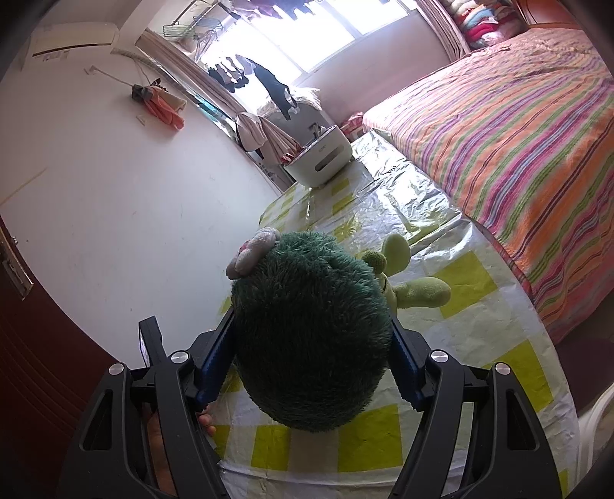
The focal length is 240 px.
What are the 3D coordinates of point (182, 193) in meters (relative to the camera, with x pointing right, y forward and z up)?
(-0.564, 0.924, 0.259)

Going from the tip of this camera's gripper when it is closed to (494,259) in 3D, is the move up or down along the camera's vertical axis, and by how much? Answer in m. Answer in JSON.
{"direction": "up", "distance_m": 0.029}

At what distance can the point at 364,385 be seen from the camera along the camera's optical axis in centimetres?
8.9

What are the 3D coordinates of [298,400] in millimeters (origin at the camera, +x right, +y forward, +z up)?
(-4, 85, -62)

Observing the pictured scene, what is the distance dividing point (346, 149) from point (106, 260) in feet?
2.69

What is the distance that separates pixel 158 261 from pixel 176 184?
413mm

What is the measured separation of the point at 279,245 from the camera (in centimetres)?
10.7

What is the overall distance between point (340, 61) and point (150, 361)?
281.4 centimetres

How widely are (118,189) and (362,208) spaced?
0.85 m

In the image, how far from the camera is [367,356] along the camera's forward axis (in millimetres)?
87

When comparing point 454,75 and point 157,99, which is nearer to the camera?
point 454,75

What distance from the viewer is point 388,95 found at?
2070mm

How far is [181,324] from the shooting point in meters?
0.66

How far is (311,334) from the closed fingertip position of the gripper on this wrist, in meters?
0.04

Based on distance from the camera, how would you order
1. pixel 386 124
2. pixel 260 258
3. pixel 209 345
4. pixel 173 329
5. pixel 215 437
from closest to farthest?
pixel 209 345
pixel 260 258
pixel 215 437
pixel 173 329
pixel 386 124

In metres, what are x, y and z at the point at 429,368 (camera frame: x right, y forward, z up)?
(0.042, 0.067, -0.041)

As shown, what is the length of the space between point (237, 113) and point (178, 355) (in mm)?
1882

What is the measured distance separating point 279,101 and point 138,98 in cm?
114.0

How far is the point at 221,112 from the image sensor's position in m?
1.46

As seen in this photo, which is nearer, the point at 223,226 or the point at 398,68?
the point at 223,226

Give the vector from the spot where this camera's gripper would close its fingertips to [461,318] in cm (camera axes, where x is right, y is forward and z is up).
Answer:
(12.8, 3.5, -2.1)

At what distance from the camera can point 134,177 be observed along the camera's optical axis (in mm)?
728

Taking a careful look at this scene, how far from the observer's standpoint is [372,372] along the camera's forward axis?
0.09m

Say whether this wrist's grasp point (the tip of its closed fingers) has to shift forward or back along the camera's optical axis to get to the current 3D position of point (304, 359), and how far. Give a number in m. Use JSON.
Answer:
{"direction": "back", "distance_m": 0.042}

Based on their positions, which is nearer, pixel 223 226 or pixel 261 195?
pixel 223 226

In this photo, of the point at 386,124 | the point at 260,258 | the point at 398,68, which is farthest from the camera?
the point at 398,68

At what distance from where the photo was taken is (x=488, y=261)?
17.5 centimetres
